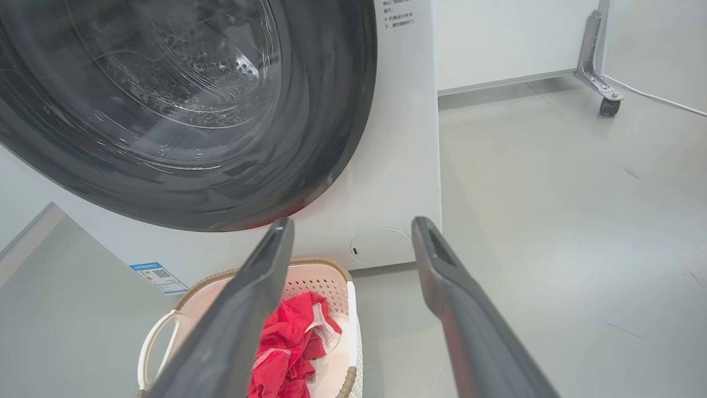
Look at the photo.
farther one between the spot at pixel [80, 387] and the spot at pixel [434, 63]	the spot at pixel [80, 387]
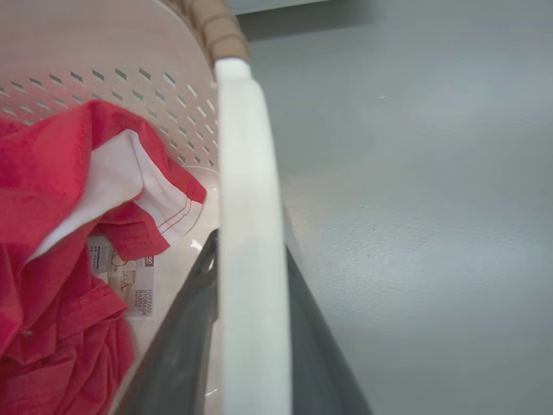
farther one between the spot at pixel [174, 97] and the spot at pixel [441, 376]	the spot at pixel [441, 376]
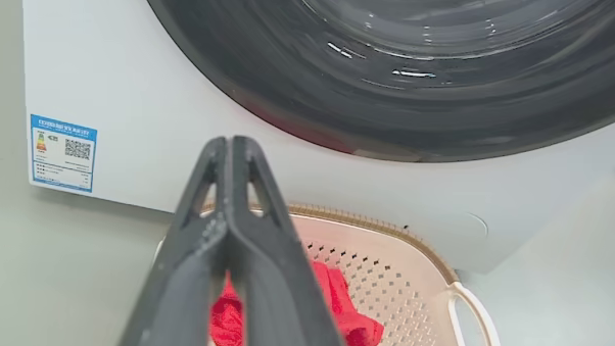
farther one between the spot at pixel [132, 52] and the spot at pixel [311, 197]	the spot at pixel [311, 197]
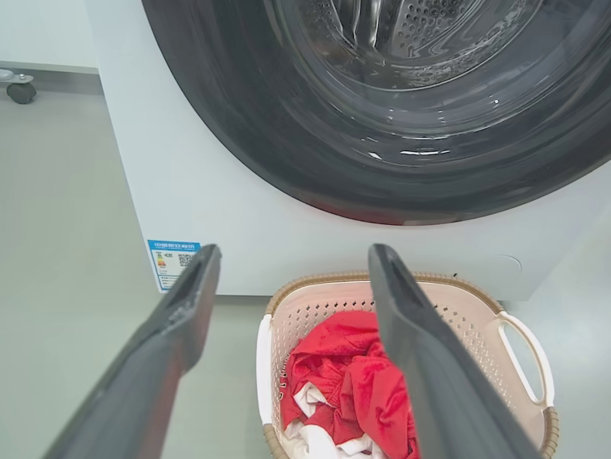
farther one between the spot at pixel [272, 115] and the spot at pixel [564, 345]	the spot at pixel [564, 345]
